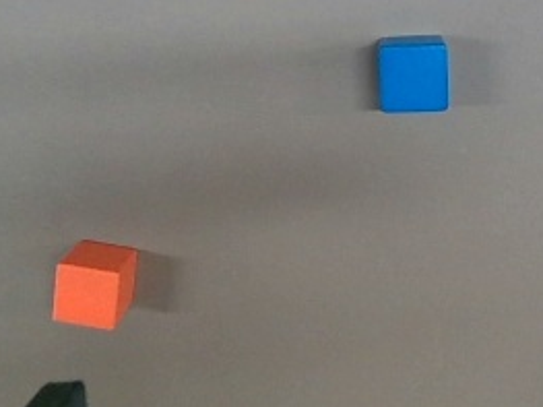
Mirror the photo across its vertical centre line. From the small orange-red matte cube seen at (x=98, y=273), which way is the blue block seen at (x=409, y=60) now, left or right? left
Which way should I push the small orange-red matte cube seen at (x=98, y=273) to get it farther from the blue block seen at (x=409, y=60): left or right, from the camera's view? left
